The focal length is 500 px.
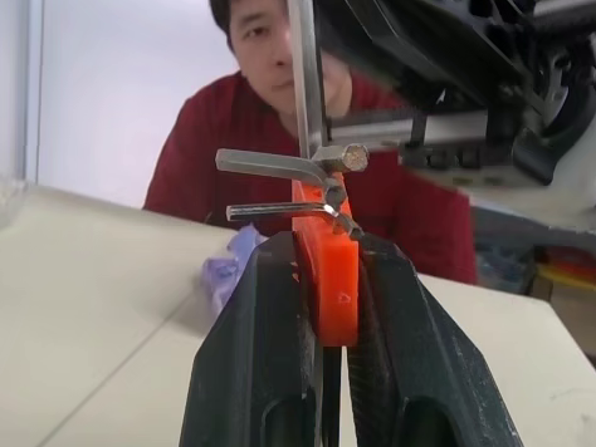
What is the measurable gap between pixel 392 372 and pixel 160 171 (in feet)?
2.497

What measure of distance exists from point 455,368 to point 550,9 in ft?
0.312

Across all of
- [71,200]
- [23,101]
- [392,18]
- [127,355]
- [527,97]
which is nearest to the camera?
[392,18]

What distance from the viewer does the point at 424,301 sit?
74 mm

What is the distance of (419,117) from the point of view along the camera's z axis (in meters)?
0.132

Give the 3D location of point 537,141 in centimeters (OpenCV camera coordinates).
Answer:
(6.3, -2.2, 13.2)

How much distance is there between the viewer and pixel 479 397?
63 mm

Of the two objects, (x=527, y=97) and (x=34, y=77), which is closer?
(x=527, y=97)

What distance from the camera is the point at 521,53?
11.8cm

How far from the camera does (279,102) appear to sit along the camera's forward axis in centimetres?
66.3

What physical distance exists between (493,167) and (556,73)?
0.102 ft

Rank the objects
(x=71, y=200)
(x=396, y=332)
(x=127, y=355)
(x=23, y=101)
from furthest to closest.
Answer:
(x=23, y=101)
(x=71, y=200)
(x=127, y=355)
(x=396, y=332)

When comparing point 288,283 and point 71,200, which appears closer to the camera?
point 288,283

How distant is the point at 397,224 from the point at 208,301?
36.0 centimetres

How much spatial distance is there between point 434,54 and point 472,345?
0.061 m

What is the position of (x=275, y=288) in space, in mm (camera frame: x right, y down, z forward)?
(-3, 10, 75)

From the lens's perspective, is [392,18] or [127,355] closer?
[392,18]

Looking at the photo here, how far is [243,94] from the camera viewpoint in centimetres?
74.9

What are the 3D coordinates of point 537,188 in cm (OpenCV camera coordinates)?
(7.0, -1.0, 14.7)

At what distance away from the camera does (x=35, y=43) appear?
853 mm

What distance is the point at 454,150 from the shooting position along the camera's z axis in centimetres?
12.7

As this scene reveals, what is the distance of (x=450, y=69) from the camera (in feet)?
0.356
